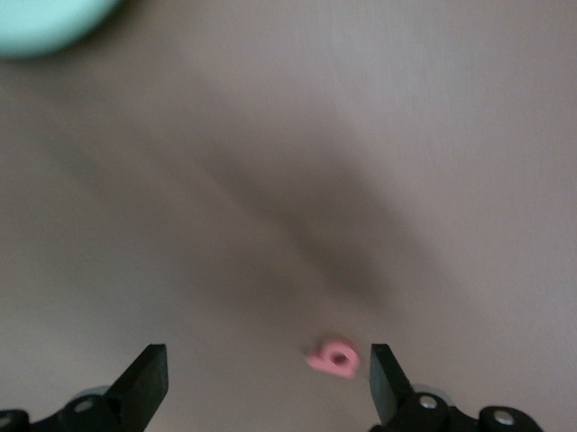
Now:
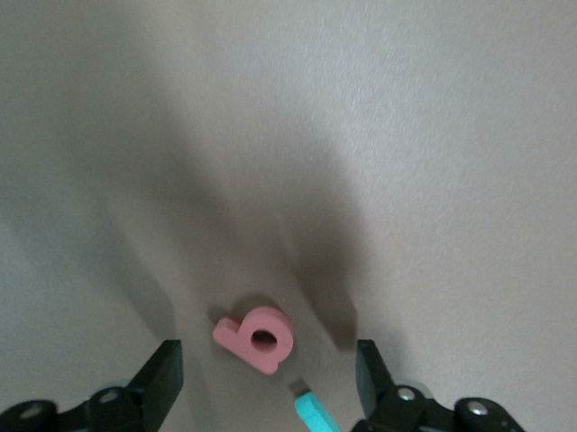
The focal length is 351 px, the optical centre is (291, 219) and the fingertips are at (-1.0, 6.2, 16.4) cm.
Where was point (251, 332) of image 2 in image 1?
[328, 357]
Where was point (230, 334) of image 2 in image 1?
[317, 360]
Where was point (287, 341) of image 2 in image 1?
[352, 358]
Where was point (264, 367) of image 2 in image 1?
[345, 375]
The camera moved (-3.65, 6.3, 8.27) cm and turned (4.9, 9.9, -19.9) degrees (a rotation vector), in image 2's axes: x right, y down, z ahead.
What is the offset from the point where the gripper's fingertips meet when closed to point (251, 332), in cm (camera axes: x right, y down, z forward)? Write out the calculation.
Same point in image 1: (328, 357)
Lens distortion: small
Corrected for the turn = (328, 357) rotated by (-4.9, -9.9, 19.9) degrees = (212, 388)
Disparity in y = 388 − 332 = 56 px
Pixels from centre = 388 − 219 = 169 px
Depth = (focal length × move down − pixels from centre × move ahead) / disparity = (351 × 6.3 − 169 × 8.27) / 56 = (2211.3 − 1397.63) / 56 = 813.67 / 56 = 14.5 cm
Right of the camera = (x − centre x) × depth / focal length = (251 − 291) × 14.5 / 351 = -1.7 cm
Down from the camera = (y − centre y) × depth / focal length = (332 − 219) × 14.5 / 351 = 4.7 cm
Offset = (right, down, depth) − fingertips = (-1.7, 4.7, 14.5) − (-1.0, 6.2, 16.4) = (-0.7, -1.5, -1.9) cm
Between the fingers? maybe
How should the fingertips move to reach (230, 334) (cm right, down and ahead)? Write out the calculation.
Same point in image 1: (317, 360)
Lens distortion: small
Corrected for the turn = (317, 360) rotated by (-4.9, -9.9, 19.9) degrees = (199, 388)
Disparity in y = 388 − 334 = 54 px
Pixels from centre = 388 − 219 = 169 px
Depth = (focal length × move down − pixels from centre × move ahead) / disparity = (351 × 6.3 − 169 × 8.27) / 54 = (2211.3 − 1397.63) / 54 = 813.67 / 54 = 15.1 cm
Right of the camera = (x − centre x) × depth / focal length = (230 − 291) × 15.1 / 351 = -2.6 cm
Down from the camera = (y − centre y) × depth / focal length = (334 − 219) × 15.1 / 351 = 4.9 cm
Offset = (right, down, depth) − fingertips = (-2.6, 4.9, 15.1) − (-1.0, 6.2, 16.4) = (-1.6, -1.3, -1.3) cm
Between the fingers? maybe
